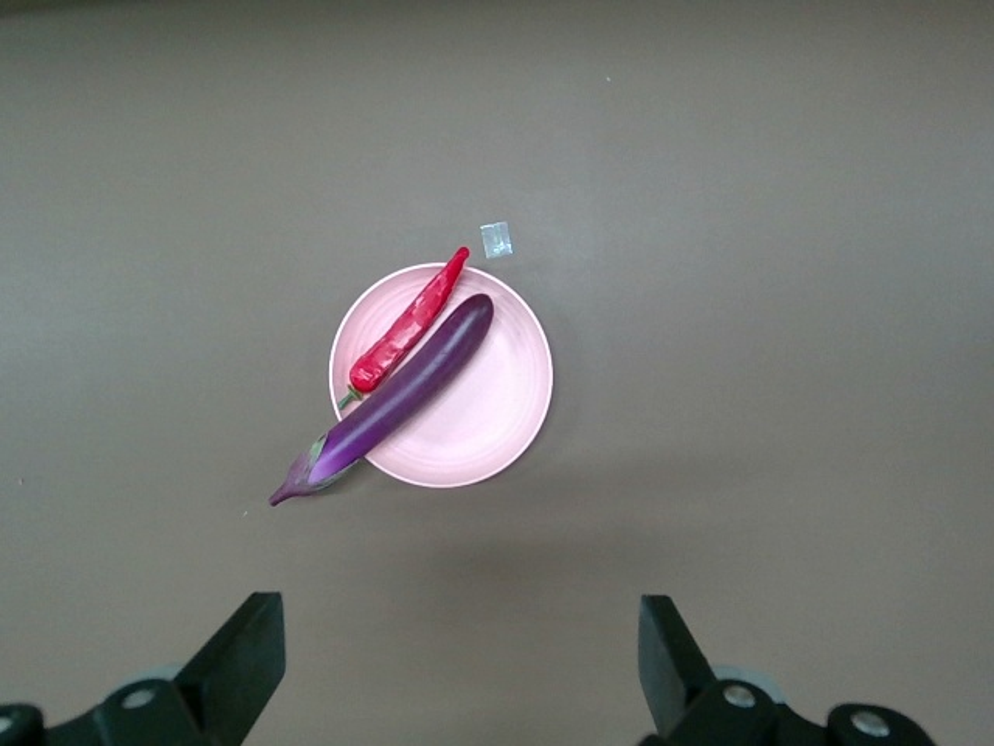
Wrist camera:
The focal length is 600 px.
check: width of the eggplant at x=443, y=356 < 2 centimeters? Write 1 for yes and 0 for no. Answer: 0
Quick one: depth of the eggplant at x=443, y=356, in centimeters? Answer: 50.3
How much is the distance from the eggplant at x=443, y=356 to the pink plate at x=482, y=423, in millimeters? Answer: 79
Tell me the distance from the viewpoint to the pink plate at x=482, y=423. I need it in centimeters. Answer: 54.5
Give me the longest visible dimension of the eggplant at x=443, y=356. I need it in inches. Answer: 9.3
